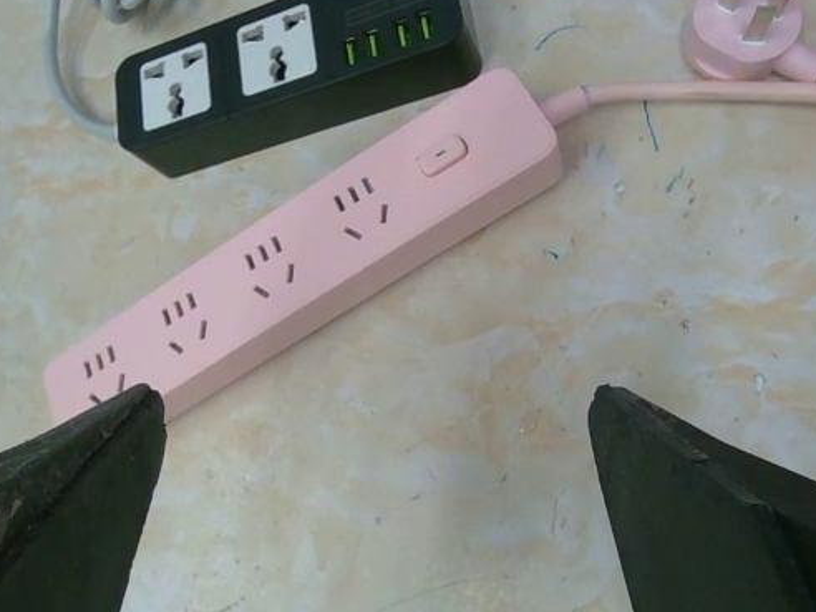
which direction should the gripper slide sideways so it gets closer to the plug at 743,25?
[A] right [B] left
A
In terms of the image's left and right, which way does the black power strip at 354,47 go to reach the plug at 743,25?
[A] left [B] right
B
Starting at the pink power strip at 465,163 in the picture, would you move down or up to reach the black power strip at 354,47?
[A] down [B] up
B
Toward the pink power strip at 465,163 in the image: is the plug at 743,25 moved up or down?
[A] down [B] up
A
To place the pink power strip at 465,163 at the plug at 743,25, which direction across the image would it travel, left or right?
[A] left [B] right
B
